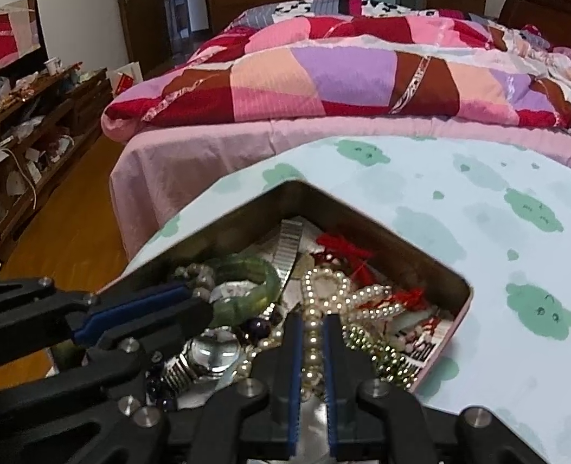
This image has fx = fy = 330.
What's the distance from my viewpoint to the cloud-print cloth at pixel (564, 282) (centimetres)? 19.8 cm
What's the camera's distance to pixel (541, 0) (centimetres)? 132.4 cm
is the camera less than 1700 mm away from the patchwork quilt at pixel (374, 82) Yes
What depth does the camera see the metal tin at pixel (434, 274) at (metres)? 0.180 m
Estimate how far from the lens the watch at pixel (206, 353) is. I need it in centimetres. 17.5 cm
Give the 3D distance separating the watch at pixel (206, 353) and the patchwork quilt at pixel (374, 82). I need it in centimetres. 72.1 cm
